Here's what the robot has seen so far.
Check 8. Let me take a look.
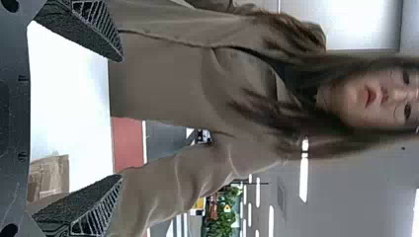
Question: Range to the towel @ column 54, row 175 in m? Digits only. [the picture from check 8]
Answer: 0.35

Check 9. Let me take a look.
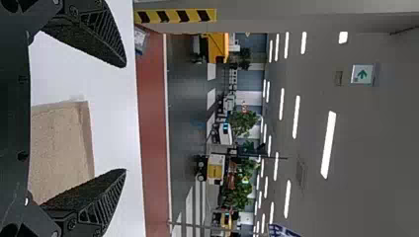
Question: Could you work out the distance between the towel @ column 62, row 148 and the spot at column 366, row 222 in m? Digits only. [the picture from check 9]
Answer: 3.52

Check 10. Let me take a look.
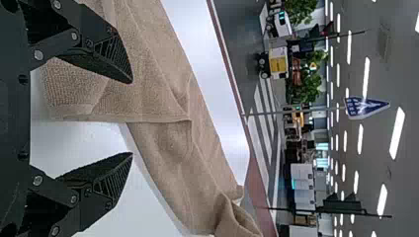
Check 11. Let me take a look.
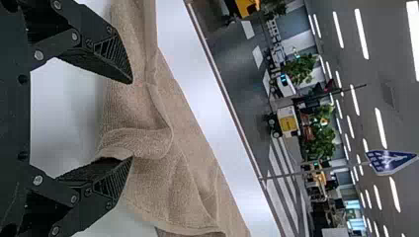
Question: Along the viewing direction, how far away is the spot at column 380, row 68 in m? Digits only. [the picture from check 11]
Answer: 4.84

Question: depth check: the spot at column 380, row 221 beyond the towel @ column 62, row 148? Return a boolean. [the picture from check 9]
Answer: true

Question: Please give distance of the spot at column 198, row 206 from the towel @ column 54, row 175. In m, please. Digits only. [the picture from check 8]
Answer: 5.40

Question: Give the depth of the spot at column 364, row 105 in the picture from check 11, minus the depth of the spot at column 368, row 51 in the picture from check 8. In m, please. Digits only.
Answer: 5.01

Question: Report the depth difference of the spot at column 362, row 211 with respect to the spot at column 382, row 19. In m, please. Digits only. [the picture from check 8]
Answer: 0.51

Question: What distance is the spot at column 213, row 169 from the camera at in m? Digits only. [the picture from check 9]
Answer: 5.48

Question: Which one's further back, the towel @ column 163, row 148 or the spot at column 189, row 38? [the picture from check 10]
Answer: spot at column 189, row 38

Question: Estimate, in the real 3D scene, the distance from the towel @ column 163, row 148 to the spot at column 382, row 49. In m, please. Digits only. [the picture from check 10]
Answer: 6.19

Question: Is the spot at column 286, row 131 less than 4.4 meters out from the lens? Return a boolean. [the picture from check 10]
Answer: false

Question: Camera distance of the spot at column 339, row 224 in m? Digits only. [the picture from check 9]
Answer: 3.38

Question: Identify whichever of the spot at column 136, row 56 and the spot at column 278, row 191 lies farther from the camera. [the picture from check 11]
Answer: spot at column 278, row 191

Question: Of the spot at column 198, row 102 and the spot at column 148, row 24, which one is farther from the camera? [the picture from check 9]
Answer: spot at column 198, row 102

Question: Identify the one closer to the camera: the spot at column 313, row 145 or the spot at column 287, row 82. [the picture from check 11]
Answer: spot at column 287, row 82

